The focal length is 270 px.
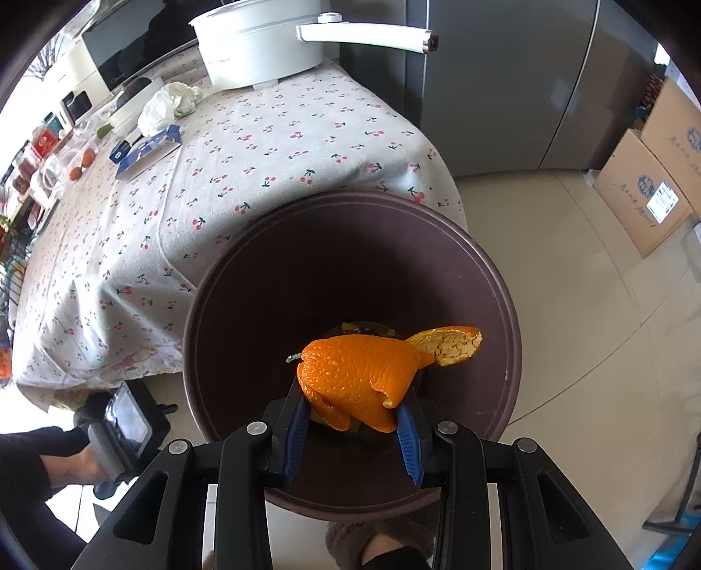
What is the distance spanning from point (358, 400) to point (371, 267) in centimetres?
22.3

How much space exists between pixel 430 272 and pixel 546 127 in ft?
1.87

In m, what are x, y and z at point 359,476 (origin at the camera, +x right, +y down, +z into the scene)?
(0.006, 0.141, 0.196)

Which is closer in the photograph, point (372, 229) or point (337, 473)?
point (337, 473)

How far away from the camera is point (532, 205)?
54.7 centimetres

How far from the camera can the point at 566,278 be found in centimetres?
47.5

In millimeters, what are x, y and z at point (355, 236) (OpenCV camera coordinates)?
(3, -70, 256)

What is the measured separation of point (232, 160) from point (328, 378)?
0.23 meters

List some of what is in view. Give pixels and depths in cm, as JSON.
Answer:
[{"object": "counter", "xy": [262, 153], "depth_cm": 21.7}]

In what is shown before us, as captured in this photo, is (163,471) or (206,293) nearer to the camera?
(163,471)

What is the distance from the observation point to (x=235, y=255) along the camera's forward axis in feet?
0.70

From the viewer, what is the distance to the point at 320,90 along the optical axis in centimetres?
28.3

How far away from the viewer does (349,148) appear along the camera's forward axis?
0.21 meters

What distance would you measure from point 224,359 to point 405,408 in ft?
0.63

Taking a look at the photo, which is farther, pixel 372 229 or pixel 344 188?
pixel 372 229

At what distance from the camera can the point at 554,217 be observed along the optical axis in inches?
20.98

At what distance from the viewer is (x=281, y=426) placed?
0.08 m

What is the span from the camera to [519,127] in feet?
1.33
